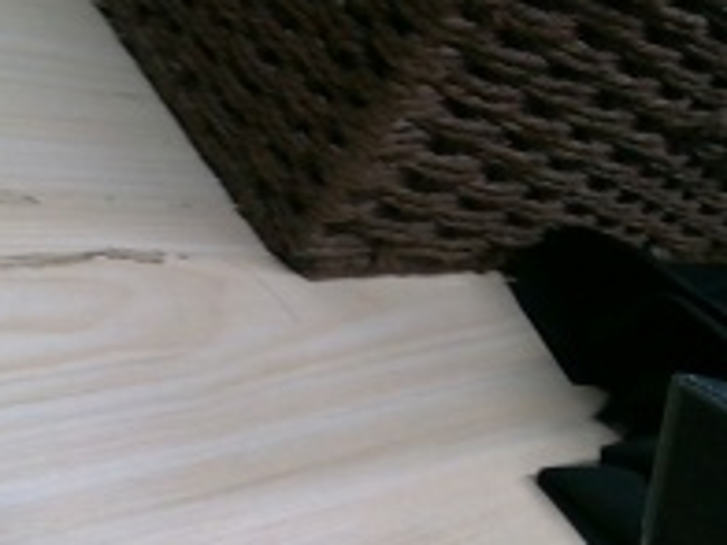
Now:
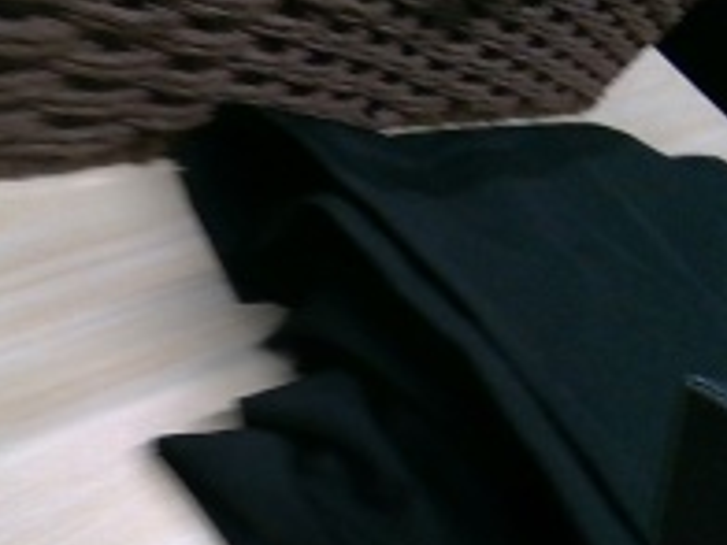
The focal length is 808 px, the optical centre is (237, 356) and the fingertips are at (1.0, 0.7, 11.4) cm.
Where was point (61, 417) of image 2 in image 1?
[467, 446]
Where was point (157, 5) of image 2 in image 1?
[535, 149]
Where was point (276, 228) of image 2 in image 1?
[627, 316]
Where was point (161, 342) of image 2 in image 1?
[525, 404]
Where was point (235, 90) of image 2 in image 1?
[563, 219]
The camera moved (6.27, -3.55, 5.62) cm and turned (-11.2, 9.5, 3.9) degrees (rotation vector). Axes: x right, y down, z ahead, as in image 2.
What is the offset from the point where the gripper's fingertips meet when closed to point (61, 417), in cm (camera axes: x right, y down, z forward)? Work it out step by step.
In image 1: (467, 446)
Lens distortion: small
Without the rotation = (467, 446) rotated by (11.2, -9.5, -3.9) degrees = (327, 276)
Parallax in x = 327 - 61 = 266 px
Pixels from centre = 327 - 237 = 90 px
Depth = (focal length · move right - pixels from centre · move ahead) / parallax = (808 · 6.27 - 90 · 5.62) / 266 = (5066.16 - 505.8) / 266 = 4560.36 / 266 = 17.1 cm
Right of the camera = (x - centre x) · depth / focal length = (61 - 237) · 17.1 / 808 = -3.7 cm
Down from the camera = (y - centre y) · depth / focal length = (417 - 356) · 17.1 / 808 = 1.3 cm
From the fingertips = (right, down, depth) - fingertips = (-3.7, 1.3, 17.1) - (1.0, 0.7, 11.4) = (-4.7, 0.6, 5.7) cm
If I closed now, would that point be between the fingertips? no
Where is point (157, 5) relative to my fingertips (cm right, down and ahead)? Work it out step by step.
In image 1: (535, 149)
Lens distortion: small
Without the rotation = (535, 149) rotated by (11.2, -9.5, -3.9) degrees = (386, -33)
Parallax in x = 386 - 157 = 229 px
Pixels from centre = 386 - 237 = 149 px
Depth = (focal length · move right - pixels from centre · move ahead) / parallax = (808 · 6.27 - 149 · 5.62) / 229 = (5066.16 - 837.38) / 229 = 4228.78 / 229 = 18.5 cm
Right of the camera = (x - centre x) · depth / focal length = (157 - 237) · 18.5 / 808 = -1.8 cm
Down from the camera = (y - centre y) · depth / focal length = (5 - 356) · 18.5 / 808 = -8.0 cm
From the fingertips = (right, down, depth) - fingertips = (-1.8, -8.0, 18.5) - (1.0, 0.7, 11.4) = (-2.8, -8.7, 7.1) cm
If I closed now, would that point be between the fingertips? no
